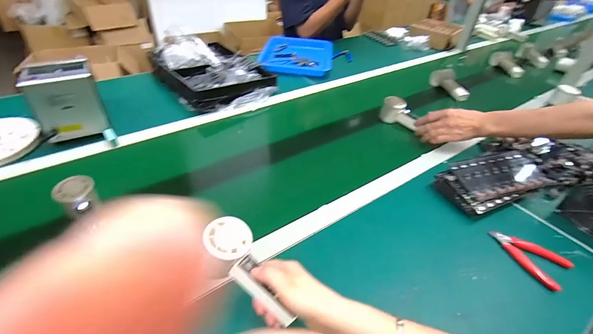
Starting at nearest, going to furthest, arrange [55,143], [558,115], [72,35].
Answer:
[558,115], [55,143], [72,35]

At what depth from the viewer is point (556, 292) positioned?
1.515 feet

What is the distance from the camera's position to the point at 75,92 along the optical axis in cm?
64.9

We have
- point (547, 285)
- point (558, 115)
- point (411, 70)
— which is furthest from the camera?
point (411, 70)

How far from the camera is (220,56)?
39.18 inches

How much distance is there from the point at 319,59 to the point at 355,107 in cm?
47.2

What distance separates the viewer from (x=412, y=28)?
1459 millimetres

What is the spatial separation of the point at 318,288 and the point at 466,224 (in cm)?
36.7

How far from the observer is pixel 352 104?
1591 millimetres

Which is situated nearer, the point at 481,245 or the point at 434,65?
the point at 481,245

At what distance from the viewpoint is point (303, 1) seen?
125.6cm

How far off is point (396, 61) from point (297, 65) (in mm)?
603

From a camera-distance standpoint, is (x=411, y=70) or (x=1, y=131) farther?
(x=411, y=70)

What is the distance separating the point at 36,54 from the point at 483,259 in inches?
112.68

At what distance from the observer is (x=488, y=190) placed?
0.582 meters

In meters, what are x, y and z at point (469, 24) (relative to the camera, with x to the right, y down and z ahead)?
(0.772, -0.637, 1.335)

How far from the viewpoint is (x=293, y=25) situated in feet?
4.330

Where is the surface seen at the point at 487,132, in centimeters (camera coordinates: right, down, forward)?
(43.6, -7.8, 68.1)

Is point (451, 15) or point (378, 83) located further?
point (451, 15)

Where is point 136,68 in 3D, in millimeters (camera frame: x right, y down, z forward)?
(-1183, -732, 2211)

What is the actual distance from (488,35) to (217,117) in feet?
5.056

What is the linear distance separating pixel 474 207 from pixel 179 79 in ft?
2.651

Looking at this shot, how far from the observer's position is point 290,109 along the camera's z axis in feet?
5.602
